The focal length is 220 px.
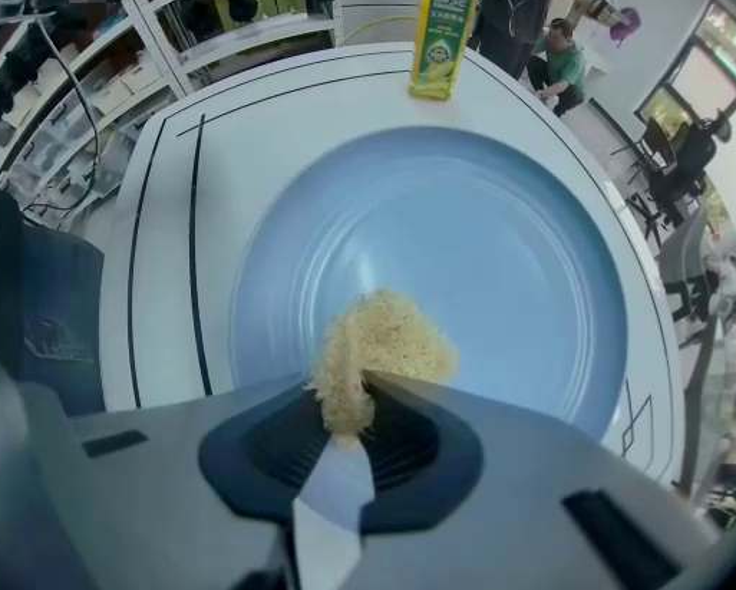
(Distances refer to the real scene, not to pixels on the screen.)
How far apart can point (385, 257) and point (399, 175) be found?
0.063 meters

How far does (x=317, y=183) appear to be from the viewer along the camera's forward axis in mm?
121

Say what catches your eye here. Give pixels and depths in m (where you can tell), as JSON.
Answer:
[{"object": "light blue plate", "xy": [491, 231], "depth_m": 0.143}, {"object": "yellow bottle", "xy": [445, 9]}]

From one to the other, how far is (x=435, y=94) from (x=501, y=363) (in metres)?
0.264

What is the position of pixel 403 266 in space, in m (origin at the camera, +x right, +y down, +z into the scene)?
(0.023, -0.018, 0.137)

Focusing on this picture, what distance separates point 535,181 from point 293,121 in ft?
0.754

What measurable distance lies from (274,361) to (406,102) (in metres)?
0.273

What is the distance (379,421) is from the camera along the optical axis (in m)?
0.093

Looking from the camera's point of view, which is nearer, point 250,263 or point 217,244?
point 250,263

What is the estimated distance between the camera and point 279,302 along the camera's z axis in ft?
0.385

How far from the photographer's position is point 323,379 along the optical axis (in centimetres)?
9.9

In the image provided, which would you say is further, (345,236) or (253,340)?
(345,236)

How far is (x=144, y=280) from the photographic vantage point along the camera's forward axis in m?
0.131

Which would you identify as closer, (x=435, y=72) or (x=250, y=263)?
(x=250, y=263)

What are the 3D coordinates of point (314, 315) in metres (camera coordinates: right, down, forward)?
(-0.031, 0.012, 0.125)

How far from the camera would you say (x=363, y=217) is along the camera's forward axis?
5.43 inches

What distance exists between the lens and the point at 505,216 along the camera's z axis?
143 millimetres

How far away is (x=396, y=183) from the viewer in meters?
0.142
